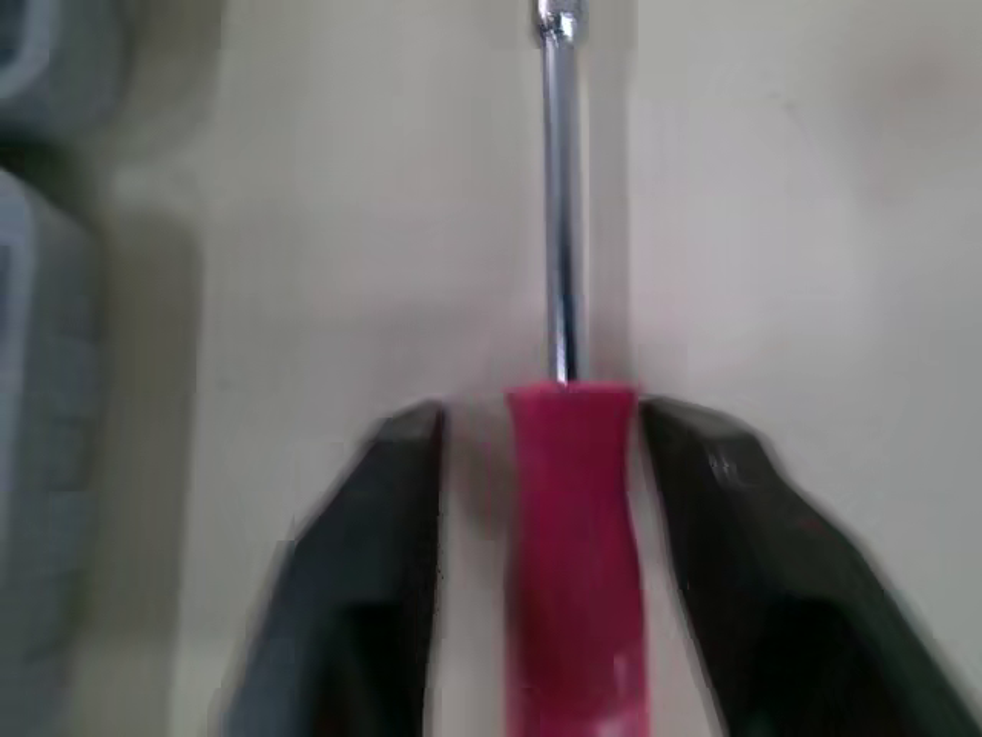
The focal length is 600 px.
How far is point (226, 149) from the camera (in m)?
0.11
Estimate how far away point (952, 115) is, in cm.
10.0
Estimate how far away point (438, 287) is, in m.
0.10
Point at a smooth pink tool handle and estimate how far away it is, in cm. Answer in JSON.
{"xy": [577, 684], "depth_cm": 8.3}
